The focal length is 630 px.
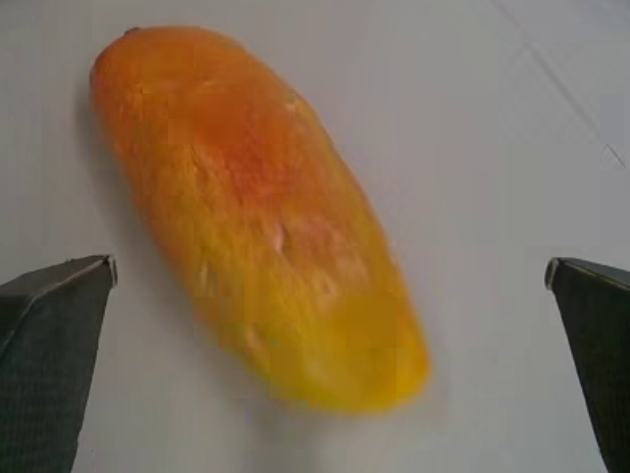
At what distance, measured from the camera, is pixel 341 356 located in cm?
13.9

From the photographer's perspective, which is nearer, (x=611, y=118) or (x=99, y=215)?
(x=99, y=215)

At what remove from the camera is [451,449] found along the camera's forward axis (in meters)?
0.18

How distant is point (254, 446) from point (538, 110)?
16.0cm

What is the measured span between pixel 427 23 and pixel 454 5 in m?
0.02

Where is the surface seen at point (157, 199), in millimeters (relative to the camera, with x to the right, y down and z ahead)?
(-36, -9, 143)

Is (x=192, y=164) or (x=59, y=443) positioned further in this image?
(x=192, y=164)

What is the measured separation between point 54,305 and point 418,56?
0.18m

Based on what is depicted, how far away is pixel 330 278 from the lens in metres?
0.14

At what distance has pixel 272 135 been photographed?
0.483ft

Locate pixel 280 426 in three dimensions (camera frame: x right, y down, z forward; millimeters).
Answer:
(-9, 51, 169)

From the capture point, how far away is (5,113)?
17.2 centimetres

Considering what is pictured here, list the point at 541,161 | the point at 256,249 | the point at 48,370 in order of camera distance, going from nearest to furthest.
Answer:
the point at 48,370
the point at 256,249
the point at 541,161

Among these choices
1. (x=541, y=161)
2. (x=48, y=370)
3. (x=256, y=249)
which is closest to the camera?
(x=48, y=370)

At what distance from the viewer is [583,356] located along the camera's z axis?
94 millimetres

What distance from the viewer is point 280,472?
0.17 m

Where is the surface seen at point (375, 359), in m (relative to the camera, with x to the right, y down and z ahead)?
(0.013, 0.027, 0.142)

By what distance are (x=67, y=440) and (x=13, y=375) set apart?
21 millimetres

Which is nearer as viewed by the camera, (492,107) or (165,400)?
(165,400)

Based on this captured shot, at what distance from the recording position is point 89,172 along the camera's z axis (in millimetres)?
174

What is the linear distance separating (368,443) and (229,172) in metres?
0.09

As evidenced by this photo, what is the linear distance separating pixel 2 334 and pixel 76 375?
0.073 feet

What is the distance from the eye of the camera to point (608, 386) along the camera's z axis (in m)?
0.09
